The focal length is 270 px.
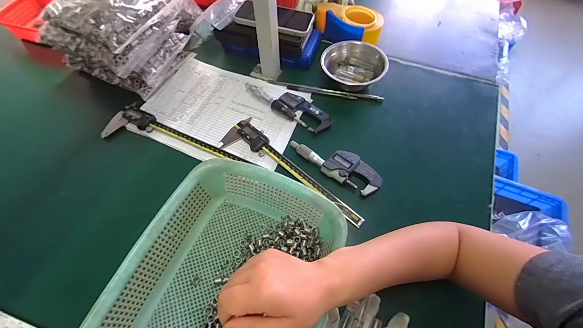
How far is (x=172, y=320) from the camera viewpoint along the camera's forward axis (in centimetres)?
33.7

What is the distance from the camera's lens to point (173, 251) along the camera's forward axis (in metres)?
0.36

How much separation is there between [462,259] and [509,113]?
4.956ft

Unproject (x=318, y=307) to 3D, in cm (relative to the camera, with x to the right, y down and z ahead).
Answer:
(2.5, 13.5, 25.2)

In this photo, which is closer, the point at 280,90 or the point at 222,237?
the point at 222,237

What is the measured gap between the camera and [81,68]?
0.57 metres

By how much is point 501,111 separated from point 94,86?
69.74 inches

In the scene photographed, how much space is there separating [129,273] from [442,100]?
58.5cm

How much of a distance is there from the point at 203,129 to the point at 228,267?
25.7 cm

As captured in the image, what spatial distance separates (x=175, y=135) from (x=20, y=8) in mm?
524

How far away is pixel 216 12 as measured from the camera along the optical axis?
1.736 feet

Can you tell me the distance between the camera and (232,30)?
1.831 feet

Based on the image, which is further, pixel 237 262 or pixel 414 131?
pixel 414 131

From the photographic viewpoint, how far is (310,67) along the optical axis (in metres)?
0.59

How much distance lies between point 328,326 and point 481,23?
772 millimetres

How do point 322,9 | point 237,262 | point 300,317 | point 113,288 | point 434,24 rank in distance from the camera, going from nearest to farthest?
point 300,317
point 113,288
point 237,262
point 322,9
point 434,24

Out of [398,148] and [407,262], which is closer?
[407,262]

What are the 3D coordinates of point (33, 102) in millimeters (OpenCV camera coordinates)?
(-732, -174, 762)

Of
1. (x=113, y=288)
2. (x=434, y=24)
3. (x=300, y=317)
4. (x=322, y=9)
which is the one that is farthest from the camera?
(x=434, y=24)

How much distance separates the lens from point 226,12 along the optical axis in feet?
1.76

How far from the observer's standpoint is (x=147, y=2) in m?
0.48

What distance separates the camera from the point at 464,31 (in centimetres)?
65.0

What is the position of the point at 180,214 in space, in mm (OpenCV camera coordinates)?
(-147, 67, 355)
